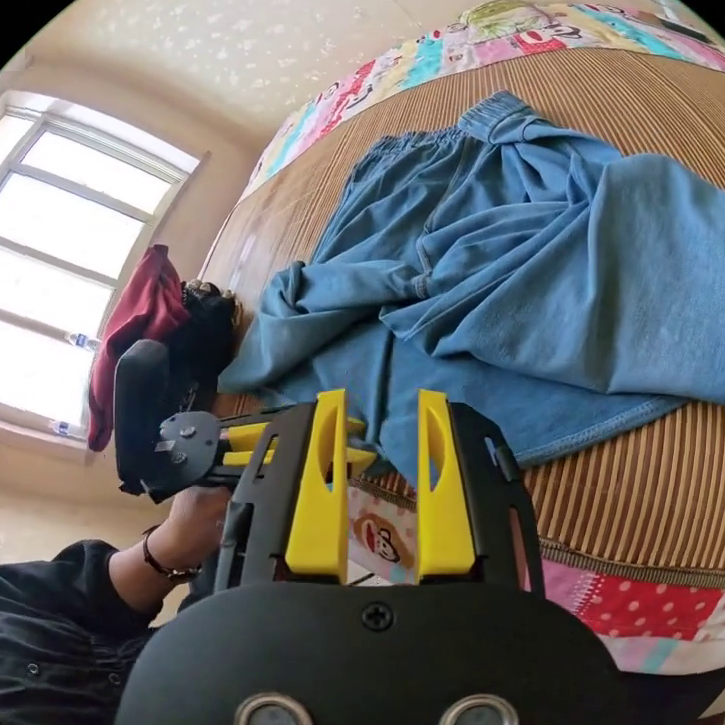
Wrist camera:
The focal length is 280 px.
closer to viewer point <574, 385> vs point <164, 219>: Point <574, 385>.
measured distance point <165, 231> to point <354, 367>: 2059 mm.
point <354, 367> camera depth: 336 mm.
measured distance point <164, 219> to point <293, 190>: 1469 mm.
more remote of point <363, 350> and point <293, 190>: Point <293, 190>.
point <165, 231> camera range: 1583 mm.
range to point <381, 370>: 305 mm.
